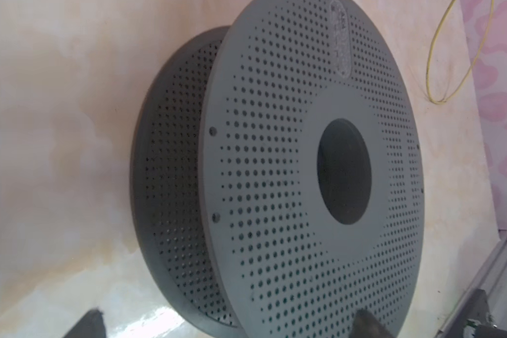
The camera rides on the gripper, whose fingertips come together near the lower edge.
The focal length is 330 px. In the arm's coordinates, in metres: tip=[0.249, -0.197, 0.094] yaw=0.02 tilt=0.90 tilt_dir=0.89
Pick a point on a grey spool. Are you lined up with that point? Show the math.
Grey spool: pixel (307, 117)
Going straight down, the gripper lands at: (108, 280)
Error right in the image: about 0.069 m
Error up in the image: about 0.073 m
Image right, in the arm's axes = (cos(yaw), sin(yaw)) = (cos(0.02), sin(0.02)) = (1.000, 0.020)
Image up, in the arm's axes = (-sin(yaw), cos(yaw)) = (-0.020, 1.000)
Move = error right * image right + error up * image up = 0.069 * (1.000, 0.020) + 0.073 * (-0.020, 1.000) = (0.068, 0.074) m
Goal = tip + move = (0.249, -0.197) + (0.068, 0.074) = (0.317, -0.123) m
Distance to move = sqrt(0.068^2 + 0.074^2) = 0.100 m
Lined up (within 0.02 m)? 0.100 >= 0.02, so no
